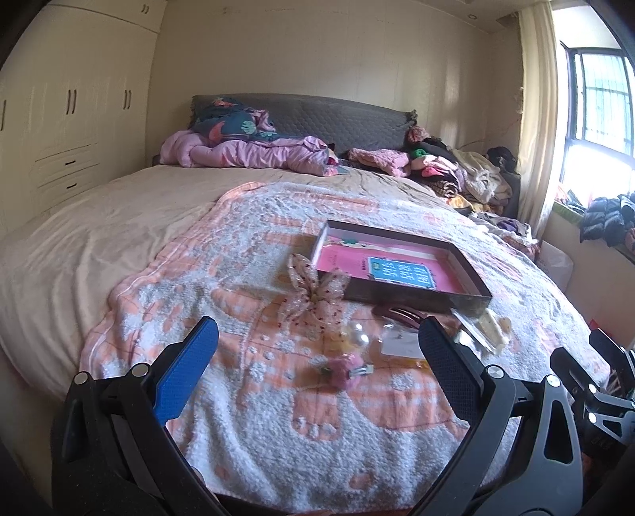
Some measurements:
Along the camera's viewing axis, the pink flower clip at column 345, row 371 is 0.208 m out.
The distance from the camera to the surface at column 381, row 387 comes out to 0.218 m.
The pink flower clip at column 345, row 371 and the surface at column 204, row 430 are 0.144 m apart.
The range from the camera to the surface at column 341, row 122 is 1.949 m.
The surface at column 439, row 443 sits 0.159 m from the camera.
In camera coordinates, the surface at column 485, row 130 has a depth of 1.978 m.
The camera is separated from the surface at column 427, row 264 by 0.465 m.
